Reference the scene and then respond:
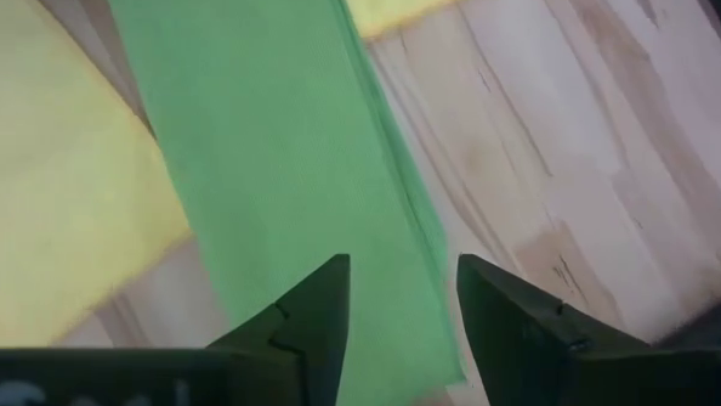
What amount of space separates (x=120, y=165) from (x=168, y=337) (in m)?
0.116

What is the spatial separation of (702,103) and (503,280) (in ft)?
1.023

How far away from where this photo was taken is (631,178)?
28.0 centimetres

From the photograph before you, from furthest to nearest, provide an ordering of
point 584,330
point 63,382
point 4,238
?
point 4,238, point 584,330, point 63,382

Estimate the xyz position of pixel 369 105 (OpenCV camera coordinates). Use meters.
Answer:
(0.006, -0.067, 0.270)

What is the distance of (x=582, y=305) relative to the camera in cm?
27.4

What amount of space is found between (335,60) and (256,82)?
5.6 centimetres

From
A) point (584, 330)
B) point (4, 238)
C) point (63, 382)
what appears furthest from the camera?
point (4, 238)

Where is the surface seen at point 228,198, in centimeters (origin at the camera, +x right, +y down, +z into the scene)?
(-8.7, -0.3, 26.2)

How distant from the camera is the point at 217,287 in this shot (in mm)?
261

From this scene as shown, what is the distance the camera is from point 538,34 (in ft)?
0.921

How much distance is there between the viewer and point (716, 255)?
28.0 centimetres

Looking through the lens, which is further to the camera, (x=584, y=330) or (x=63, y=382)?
(x=584, y=330)

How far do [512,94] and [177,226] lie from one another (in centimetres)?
24.7

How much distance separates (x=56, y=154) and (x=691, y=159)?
442 millimetres

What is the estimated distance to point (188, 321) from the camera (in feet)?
0.851

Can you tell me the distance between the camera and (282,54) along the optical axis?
0.268m

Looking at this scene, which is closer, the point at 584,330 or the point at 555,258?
the point at 584,330

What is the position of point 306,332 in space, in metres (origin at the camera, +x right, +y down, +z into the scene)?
(-0.009, 0.021, 0.063)

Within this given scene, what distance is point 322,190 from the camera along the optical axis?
26.6 cm

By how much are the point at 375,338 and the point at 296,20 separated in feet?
0.733

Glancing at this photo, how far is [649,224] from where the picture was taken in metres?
0.279

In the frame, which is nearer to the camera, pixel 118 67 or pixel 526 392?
pixel 526 392
